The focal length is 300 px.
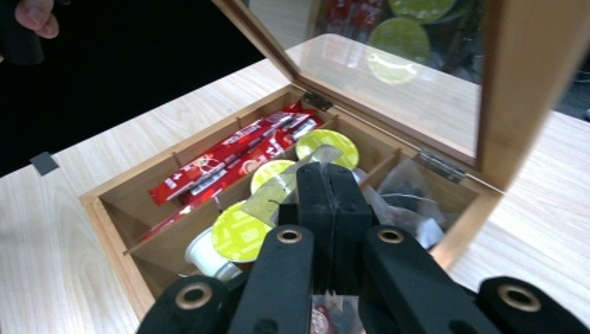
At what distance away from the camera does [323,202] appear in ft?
0.270

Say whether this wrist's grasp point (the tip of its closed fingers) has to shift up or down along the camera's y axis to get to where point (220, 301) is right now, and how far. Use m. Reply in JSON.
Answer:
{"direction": "down", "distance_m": 0.018}

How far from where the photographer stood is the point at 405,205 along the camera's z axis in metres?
0.223

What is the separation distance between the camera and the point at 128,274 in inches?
7.45

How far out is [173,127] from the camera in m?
0.422

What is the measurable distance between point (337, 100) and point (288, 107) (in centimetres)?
4.9

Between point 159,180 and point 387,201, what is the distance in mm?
195

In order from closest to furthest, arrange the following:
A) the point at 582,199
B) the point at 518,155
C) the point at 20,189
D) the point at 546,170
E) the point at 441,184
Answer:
1. the point at 518,155
2. the point at 441,184
3. the point at 582,199
4. the point at 546,170
5. the point at 20,189

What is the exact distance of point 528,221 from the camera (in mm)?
281

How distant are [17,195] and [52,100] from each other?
0.391 m

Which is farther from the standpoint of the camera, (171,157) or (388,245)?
(171,157)

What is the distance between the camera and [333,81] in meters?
0.270

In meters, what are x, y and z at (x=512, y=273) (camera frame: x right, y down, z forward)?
(0.181, 0.089, 0.249)

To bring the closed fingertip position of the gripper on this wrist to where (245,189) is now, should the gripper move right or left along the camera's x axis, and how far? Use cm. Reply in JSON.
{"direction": "left", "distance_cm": 4.8}

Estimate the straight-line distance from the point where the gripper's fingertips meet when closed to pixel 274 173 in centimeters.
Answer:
13.4

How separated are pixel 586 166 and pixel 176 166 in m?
0.425

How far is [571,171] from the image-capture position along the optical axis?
31.9 cm

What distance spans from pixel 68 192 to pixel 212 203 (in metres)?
0.232

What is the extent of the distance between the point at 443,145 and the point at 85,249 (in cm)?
33.4

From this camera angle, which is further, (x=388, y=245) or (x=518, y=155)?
(x=518, y=155)

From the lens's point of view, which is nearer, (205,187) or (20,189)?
(205,187)

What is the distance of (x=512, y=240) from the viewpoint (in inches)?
10.59

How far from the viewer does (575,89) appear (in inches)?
58.80

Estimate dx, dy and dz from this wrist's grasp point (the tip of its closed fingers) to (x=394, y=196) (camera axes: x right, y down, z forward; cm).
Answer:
(6.6, 1.6, 11.3)

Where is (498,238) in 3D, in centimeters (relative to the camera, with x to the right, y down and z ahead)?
(18.5, 6.5, 27.1)

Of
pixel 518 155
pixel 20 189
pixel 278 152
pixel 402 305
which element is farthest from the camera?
pixel 20 189

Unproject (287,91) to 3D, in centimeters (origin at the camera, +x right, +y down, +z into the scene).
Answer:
(-0.8, -8.2, 32.9)
